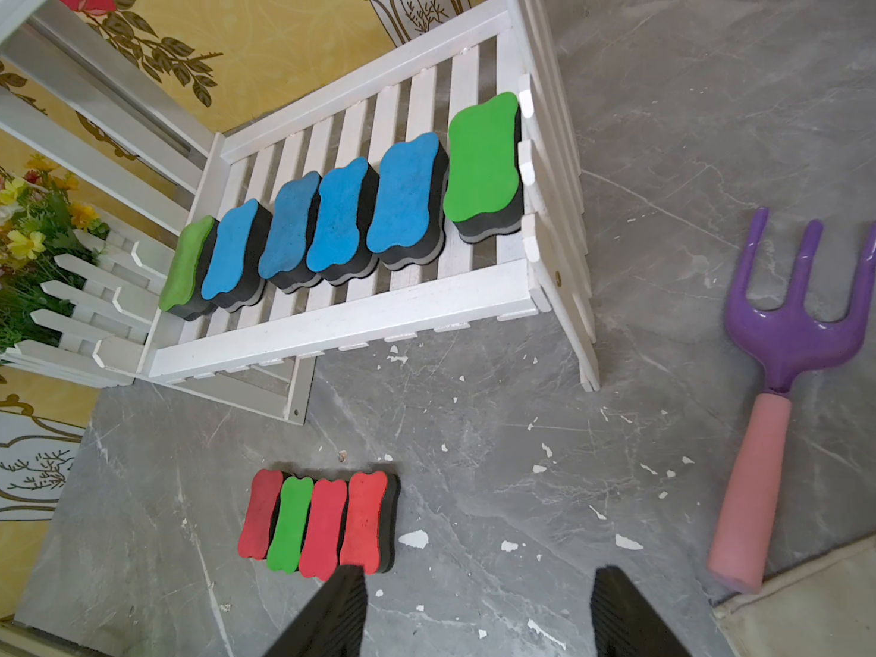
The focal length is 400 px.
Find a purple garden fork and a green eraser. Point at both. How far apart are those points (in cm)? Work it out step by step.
Purple garden fork: pixel (797, 344), depth ~ 24.6 cm
Green eraser: pixel (298, 485), depth ~ 35.4 cm
Gap in the image plane ~ 37.0 cm
Depth gap = 35.4 - 24.6 = 10.8 cm
Distance = sqrt(gap in the image plane**2 + depth gap**2) = sqrt(37.0**2 + 10.8**2) = 38.5 cm
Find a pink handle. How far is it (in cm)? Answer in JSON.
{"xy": [738, 555], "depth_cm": 21.2}
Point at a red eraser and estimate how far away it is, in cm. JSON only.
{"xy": [254, 543], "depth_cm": 35.2}
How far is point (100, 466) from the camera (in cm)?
51.8
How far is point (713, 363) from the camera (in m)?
0.268
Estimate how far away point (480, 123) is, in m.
0.210
